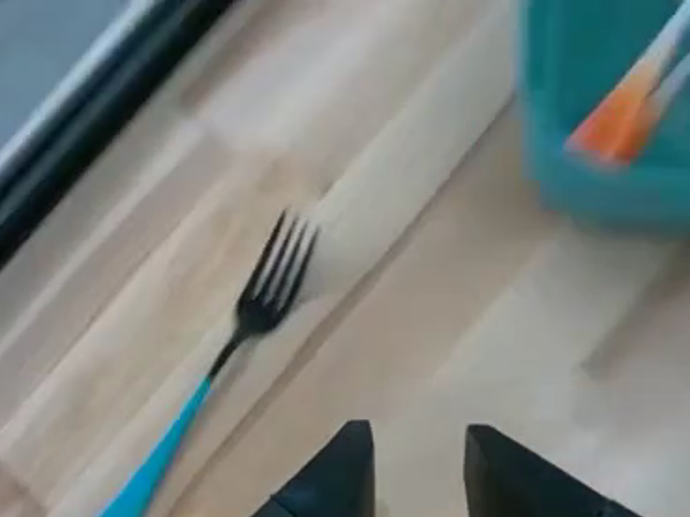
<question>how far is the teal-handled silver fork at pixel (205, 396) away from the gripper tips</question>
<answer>17.6 centimeters</answer>
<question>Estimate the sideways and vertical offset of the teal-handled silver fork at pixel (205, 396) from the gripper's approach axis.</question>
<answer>left by 8.1 centimeters, then down by 5.7 centimeters</answer>
